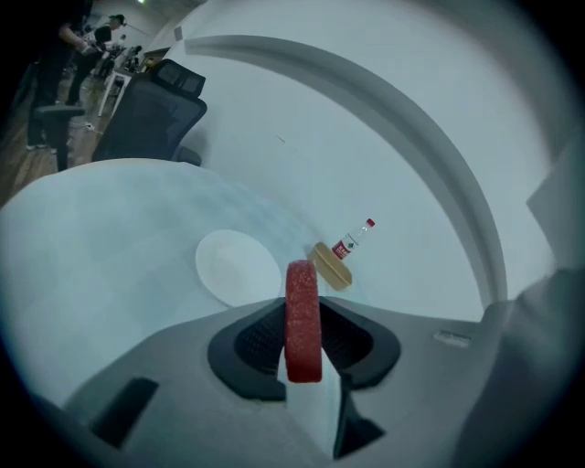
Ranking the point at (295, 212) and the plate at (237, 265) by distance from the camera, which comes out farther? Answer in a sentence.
Out of the point at (295, 212) and the plate at (237, 265), the one further from the camera is the point at (295, 212).
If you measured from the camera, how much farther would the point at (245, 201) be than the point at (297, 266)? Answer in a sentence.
The point at (245, 201) sits deeper in the scene than the point at (297, 266), by 0.307 m.
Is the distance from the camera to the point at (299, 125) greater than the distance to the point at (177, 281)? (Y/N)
Y
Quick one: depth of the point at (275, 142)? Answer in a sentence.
The camera sees the point at (275, 142) at a depth of 0.669 m.
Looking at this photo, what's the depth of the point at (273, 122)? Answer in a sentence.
The estimated depth of the point at (273, 122) from the camera is 0.647 m.
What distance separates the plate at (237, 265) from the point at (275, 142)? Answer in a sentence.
The Euclidean distance from the plate at (237, 265) to the point at (275, 142) measures 0.710 m.
